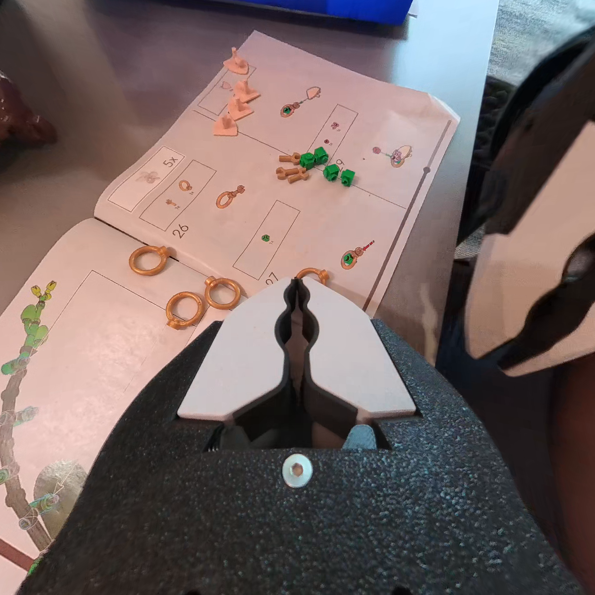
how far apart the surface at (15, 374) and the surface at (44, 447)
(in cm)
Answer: 4.0 cm.
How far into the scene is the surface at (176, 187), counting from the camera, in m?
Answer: 0.158 m.
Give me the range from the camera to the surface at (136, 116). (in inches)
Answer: 6.7 in.
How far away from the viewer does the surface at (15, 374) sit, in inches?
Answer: 4.9 in.
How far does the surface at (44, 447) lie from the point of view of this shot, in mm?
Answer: 117 mm.
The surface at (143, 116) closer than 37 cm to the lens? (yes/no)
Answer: Yes.
